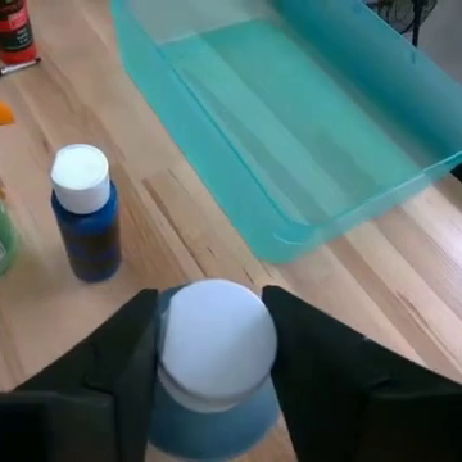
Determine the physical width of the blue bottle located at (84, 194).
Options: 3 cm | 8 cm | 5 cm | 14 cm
3 cm
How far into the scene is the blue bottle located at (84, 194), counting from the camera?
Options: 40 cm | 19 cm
19 cm
